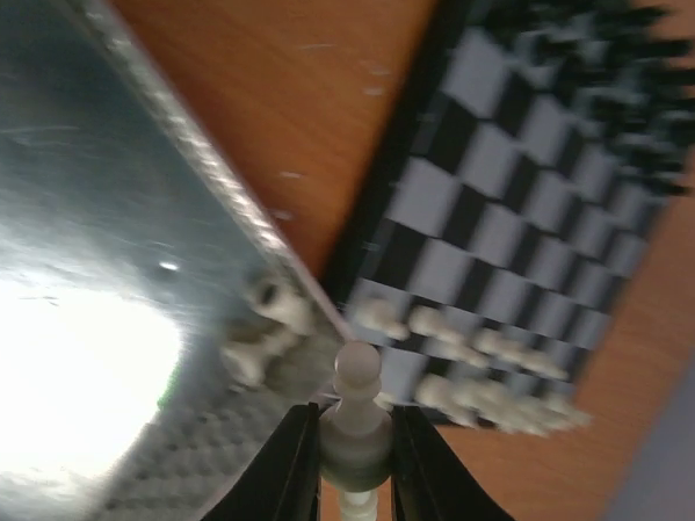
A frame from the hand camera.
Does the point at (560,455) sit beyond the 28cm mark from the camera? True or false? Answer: true
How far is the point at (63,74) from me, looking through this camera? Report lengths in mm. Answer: Somewhere near 145mm.
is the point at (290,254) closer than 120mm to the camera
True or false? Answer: false
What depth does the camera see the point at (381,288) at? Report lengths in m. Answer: The camera is 0.226m from the point at (381,288).
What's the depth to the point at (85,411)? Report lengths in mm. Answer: Approximately 181mm.
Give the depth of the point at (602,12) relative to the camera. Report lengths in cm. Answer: It's 24.1cm away.
